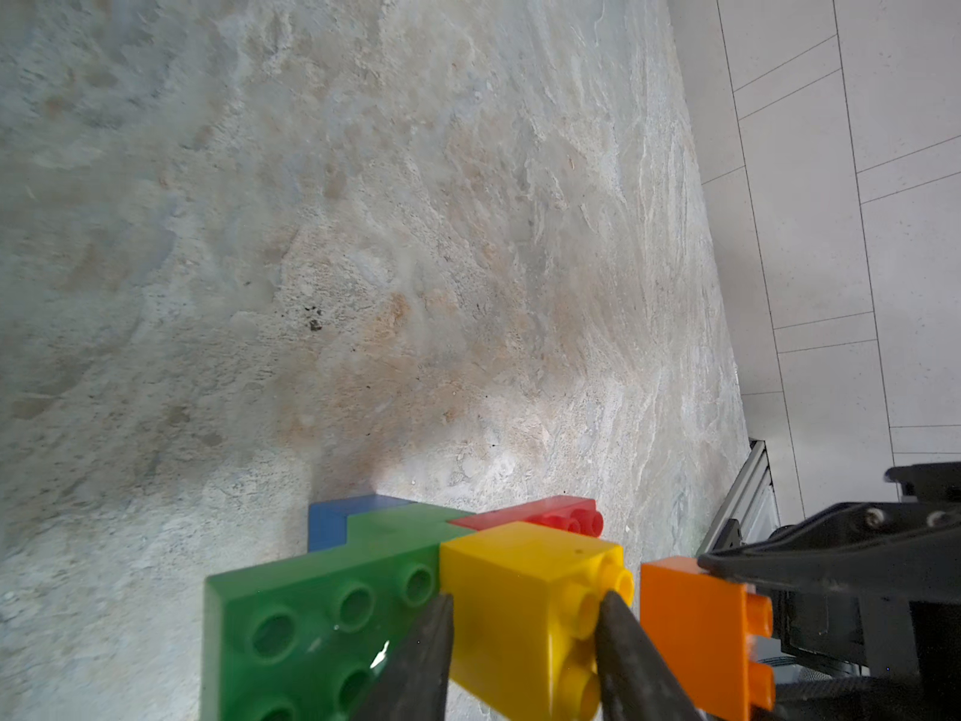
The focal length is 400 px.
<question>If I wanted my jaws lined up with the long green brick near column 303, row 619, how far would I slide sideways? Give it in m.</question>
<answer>0.044 meters to the left.</answer>
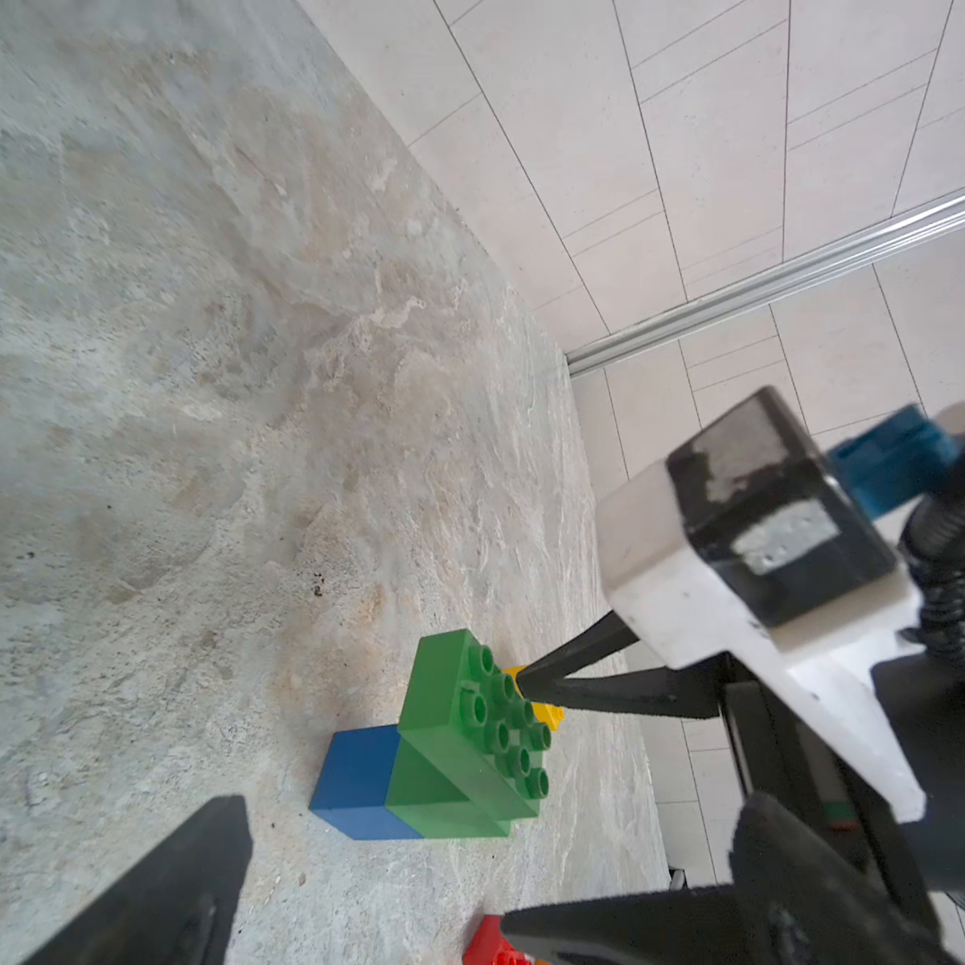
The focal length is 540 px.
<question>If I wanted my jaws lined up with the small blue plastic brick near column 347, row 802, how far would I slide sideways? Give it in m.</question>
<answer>0.053 meters to the left.</answer>
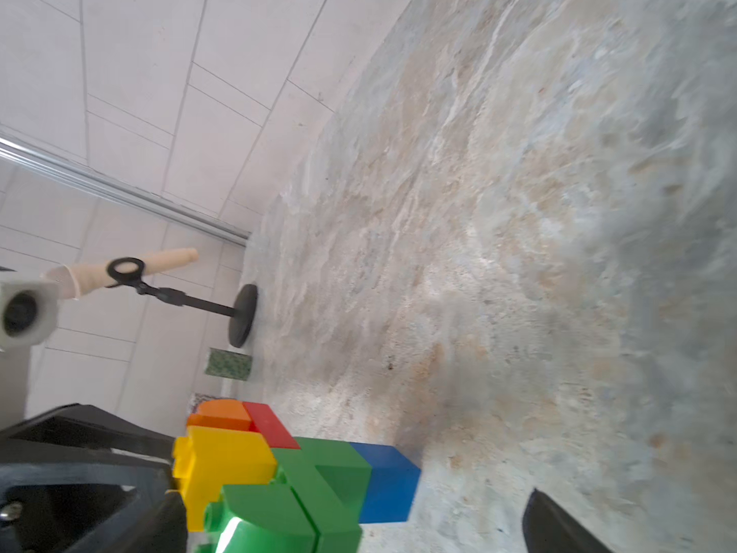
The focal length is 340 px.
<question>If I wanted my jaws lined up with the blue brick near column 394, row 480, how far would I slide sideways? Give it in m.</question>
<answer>0.025 meters to the right.</answer>
